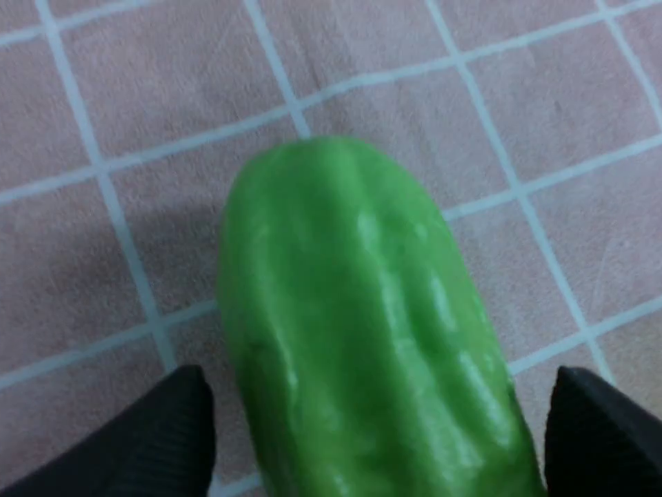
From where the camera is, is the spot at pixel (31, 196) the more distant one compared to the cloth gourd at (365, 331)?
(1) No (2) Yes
(2)
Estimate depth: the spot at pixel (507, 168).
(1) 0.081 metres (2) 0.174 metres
(2)
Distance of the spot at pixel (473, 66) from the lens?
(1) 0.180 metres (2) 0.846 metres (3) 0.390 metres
(1)
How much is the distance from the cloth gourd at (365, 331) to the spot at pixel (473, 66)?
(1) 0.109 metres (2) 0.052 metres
(1)
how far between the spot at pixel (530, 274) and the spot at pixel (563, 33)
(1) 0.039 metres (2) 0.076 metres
(2)
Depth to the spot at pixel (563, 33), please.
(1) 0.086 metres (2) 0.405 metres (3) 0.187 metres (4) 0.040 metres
(3)
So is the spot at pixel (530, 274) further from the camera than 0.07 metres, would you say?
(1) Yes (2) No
(1)
